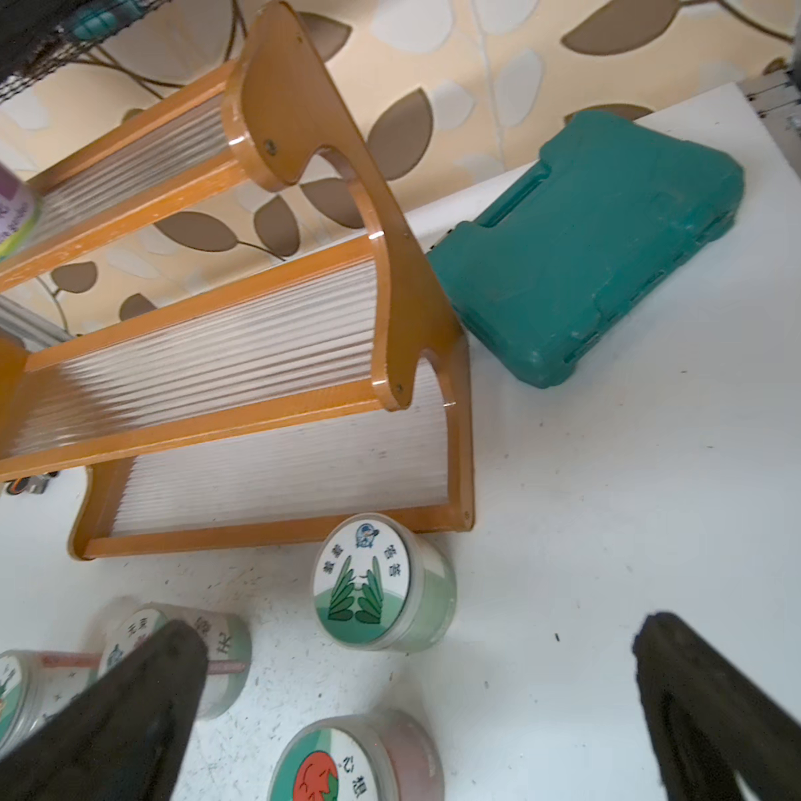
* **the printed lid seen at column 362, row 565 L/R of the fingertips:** Left
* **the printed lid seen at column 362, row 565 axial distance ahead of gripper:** 16.8 centimeters
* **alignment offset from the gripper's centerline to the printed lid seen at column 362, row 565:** Left 3.5 centimeters; down 15.4 centimeters
